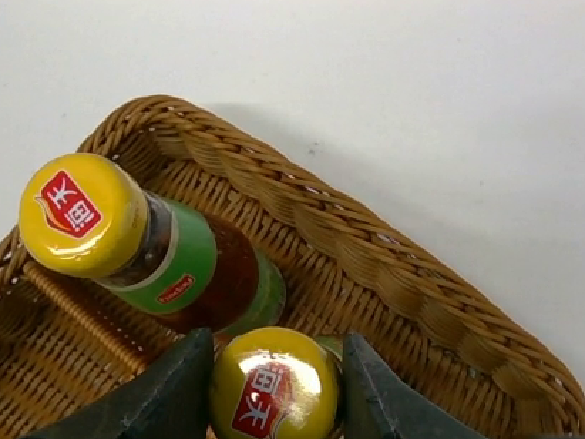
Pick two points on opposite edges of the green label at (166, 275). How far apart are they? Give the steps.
Real size: about 3.8 cm
Edge pixels: (146, 312), (200, 216)
Size in pixels = sqrt((200 - 146)^2 + (312 - 216)^2) = 110 px
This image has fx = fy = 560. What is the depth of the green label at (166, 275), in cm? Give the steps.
Depth = focal length * real size / size in pixels = 560 * 3.8 / 110 = 19.3 cm
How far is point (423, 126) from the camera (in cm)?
34.6
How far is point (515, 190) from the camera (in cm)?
33.2
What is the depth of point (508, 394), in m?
0.297
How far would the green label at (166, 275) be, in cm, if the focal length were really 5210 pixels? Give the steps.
Depth = focal length * real size / size in pixels = 5210 * 3.8 / 110 = 180.0 cm
